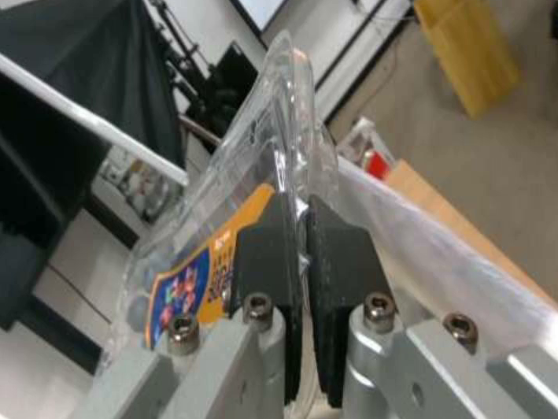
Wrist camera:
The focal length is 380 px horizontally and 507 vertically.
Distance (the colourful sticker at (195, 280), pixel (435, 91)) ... 221.8 cm.
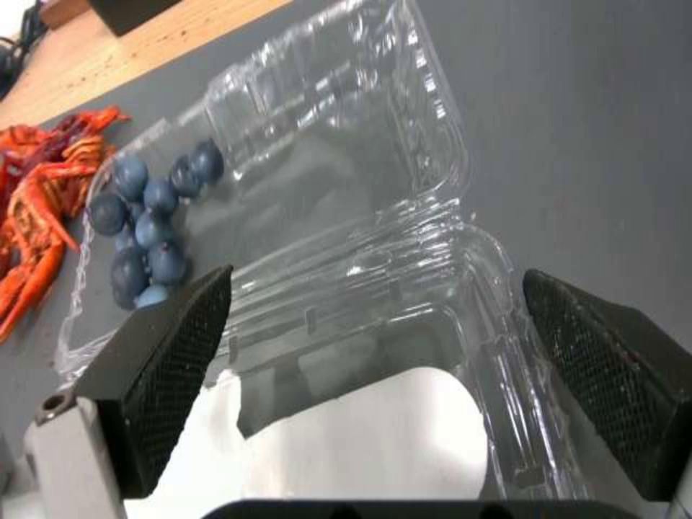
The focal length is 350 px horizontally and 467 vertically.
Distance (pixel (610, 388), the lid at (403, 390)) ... 5.1 cm.
